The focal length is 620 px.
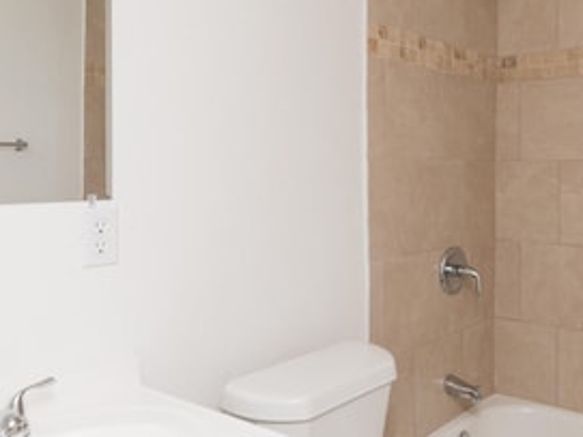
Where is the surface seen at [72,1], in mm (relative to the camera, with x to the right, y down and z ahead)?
(-396, -411, 1243)

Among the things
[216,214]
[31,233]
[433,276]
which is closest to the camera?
[31,233]

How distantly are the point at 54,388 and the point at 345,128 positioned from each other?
0.92 m

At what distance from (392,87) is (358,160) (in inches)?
10.3

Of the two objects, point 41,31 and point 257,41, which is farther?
point 257,41

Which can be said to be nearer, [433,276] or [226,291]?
[226,291]

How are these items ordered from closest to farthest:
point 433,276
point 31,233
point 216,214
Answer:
point 31,233 < point 216,214 < point 433,276

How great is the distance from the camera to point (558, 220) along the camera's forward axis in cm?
212

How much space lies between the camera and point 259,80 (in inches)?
59.7

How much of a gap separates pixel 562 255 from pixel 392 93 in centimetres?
88

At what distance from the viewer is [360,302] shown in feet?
5.95

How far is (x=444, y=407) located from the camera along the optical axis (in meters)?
2.10

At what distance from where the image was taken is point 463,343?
217 cm

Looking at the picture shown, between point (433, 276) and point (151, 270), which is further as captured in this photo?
point (433, 276)

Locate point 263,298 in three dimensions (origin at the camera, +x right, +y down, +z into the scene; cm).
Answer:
(-5, 18, 157)

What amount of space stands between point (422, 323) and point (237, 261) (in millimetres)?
765

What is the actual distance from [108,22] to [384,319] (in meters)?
1.09

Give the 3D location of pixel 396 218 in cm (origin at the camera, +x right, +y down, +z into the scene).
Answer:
(33, 0, 189)

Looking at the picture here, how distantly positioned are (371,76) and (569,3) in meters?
0.86

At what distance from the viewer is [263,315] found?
1.57 metres

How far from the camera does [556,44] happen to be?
2.07 meters

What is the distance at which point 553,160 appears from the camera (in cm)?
211

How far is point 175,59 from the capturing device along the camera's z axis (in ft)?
4.44
